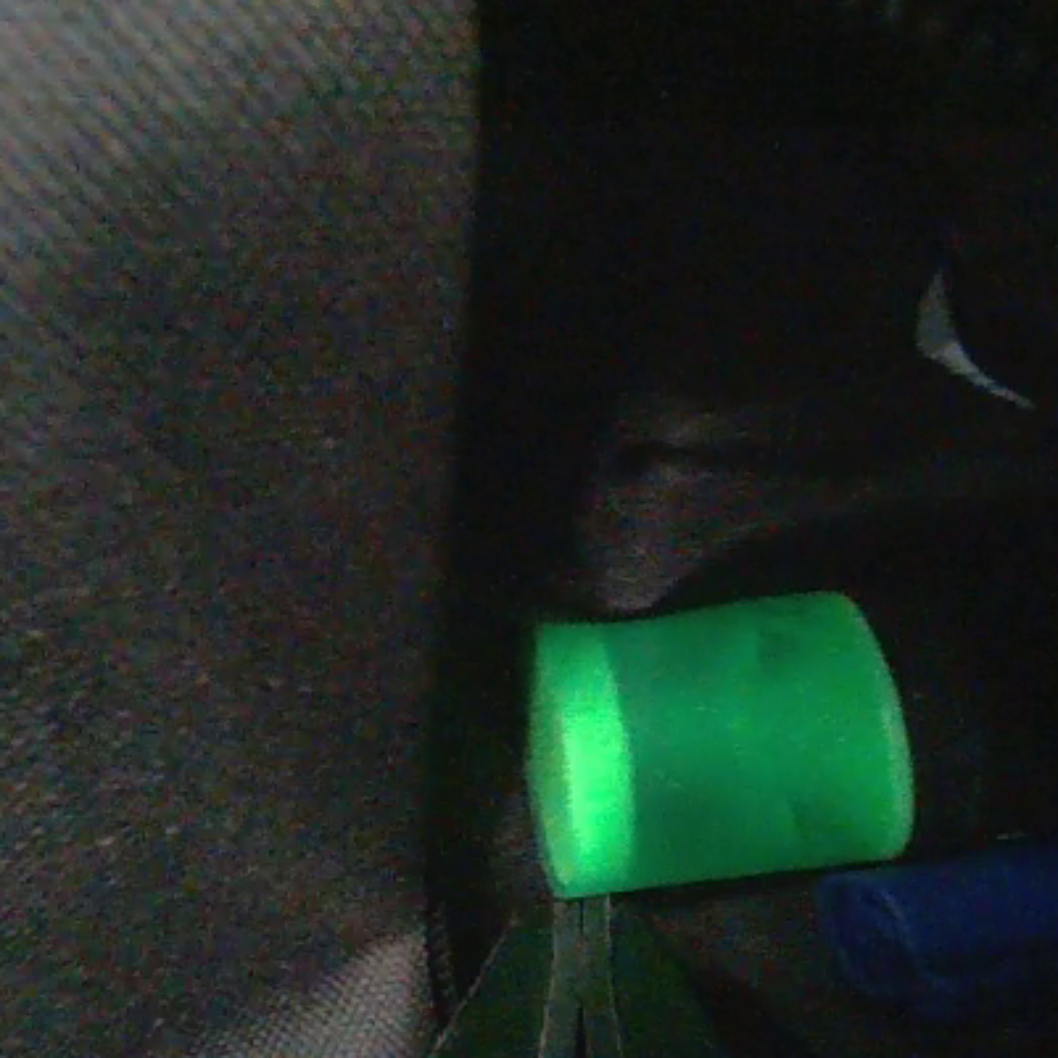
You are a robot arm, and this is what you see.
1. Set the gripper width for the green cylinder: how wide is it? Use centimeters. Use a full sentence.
For the green cylinder, the width is 2.6 cm.
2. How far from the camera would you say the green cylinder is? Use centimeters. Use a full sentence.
From the lens, the green cylinder is about 10.1 cm away.
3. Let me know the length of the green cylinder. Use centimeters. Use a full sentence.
In real life, the green cylinder is about 3.8 cm long.
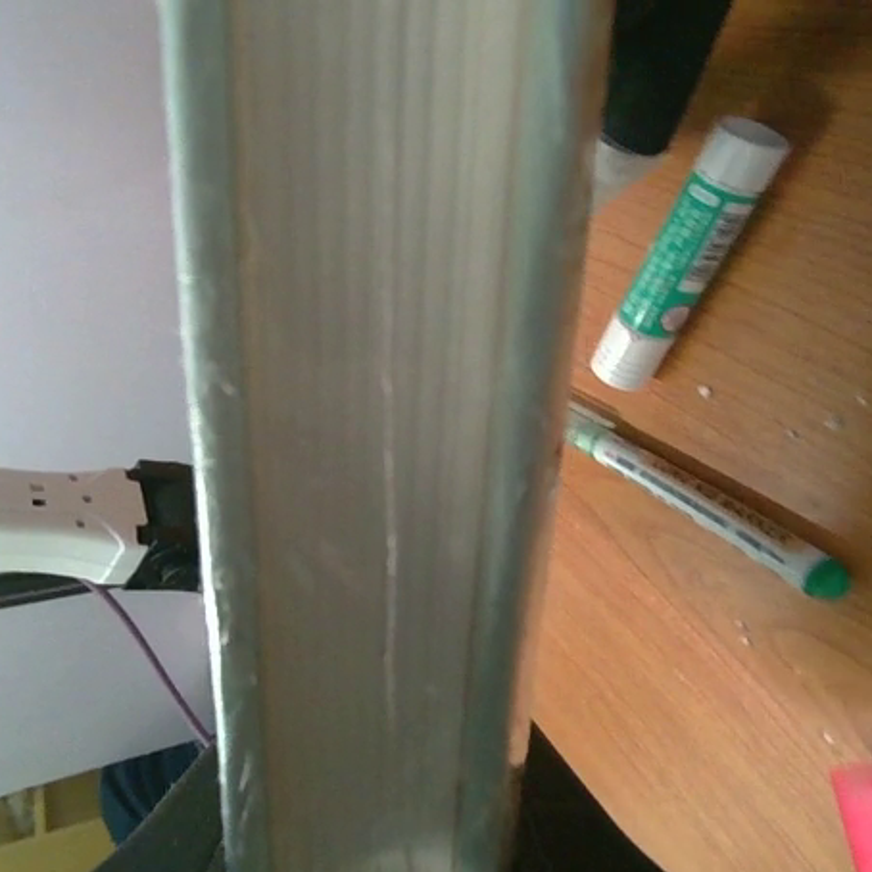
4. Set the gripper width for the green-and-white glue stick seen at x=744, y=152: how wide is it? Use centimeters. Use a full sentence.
For the green-and-white glue stick seen at x=744, y=152, the width is 1.8 cm.
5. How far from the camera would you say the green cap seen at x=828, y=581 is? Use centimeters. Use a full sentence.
From the lens, the green cap seen at x=828, y=581 is about 19.0 cm away.
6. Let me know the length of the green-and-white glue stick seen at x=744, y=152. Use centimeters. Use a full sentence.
In real life, the green-and-white glue stick seen at x=744, y=152 is about 8.3 cm long.
